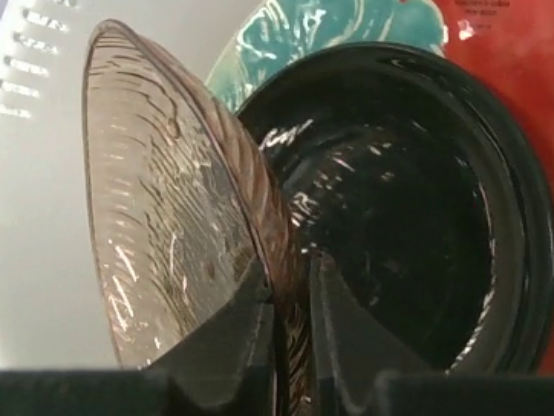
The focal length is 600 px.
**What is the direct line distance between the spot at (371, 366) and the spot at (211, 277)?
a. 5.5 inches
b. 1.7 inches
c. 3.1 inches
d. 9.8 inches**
c

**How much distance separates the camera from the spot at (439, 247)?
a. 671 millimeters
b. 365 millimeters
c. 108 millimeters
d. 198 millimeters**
d

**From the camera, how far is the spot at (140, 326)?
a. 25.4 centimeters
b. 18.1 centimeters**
b

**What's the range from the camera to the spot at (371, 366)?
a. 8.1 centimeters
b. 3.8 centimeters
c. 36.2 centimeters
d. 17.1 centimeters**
a

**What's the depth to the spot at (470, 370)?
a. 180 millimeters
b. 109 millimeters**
a

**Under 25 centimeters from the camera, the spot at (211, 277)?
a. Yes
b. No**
a

